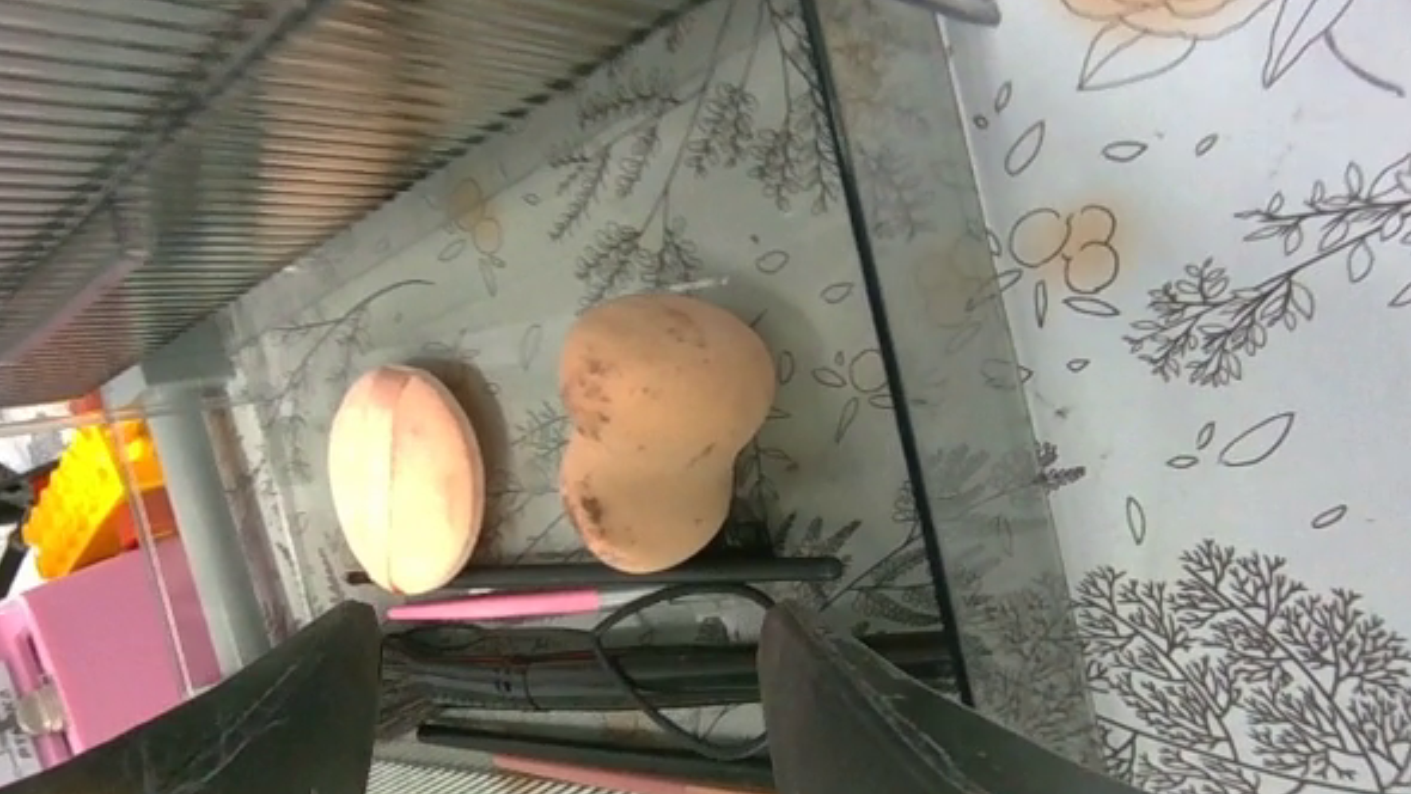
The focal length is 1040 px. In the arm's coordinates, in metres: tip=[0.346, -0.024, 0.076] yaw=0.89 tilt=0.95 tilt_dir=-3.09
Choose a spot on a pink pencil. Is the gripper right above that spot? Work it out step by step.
Pink pencil: at (503, 606)
Going straight down, the gripper lands at: (833, 522)
Error right in the picture ≈ -0.085 m
Error up in the picture ≈ -0.034 m
Picture right, in the arm's axes = (cos(yaw), sin(yaw)) = (cos(0.89), sin(0.89)) = (0.629, 0.777)
Picture up, in the arm's axes = (-sin(yaw), cos(yaw)) = (-0.777, 0.629)
Move = error right × picture right + error up × picture up = -0.085 × (0.629, 0.777) + (-0.034) × (-0.777, 0.629) = (-0.027, -0.087) m
New position = tip + move = (0.346, -0.024) + (-0.027, -0.087) = (0.319, -0.111) m
Length of the move = √((-0.027)² + (-0.087)²) = 0.091 m
Lined up (within 0.02 m)? 0.091 ≥ 0.02, so no
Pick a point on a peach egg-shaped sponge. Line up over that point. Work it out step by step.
Peach egg-shaped sponge: at (405, 469)
Going straight down, the gripper lands at: (833, 522)
Error right in the picture ≈ -0.107 m
Error up in the picture ≈ 0.000 m
Picture right, in the arm's axes = (cos(yaw), sin(yaw)) = (cos(0.89), sin(0.89)) = (0.629, 0.777)
Picture up, in the arm's axes = (-sin(yaw), cos(yaw)) = (-0.777, 0.629)
Move = error right × picture right + error up × picture up = -0.107 × (0.629, 0.777) + 0.000 × (-0.777, 0.629) = (-0.067, -0.083) m
New position = tip + move = (0.346, -0.024) + (-0.067, -0.083) = (0.279, -0.107) m
Length of the move = √((-0.067)² + (-0.083)²) = 0.107 m
Lined up to begin with (within 0.02 m)? 0.107 ≥ 0.02, so no
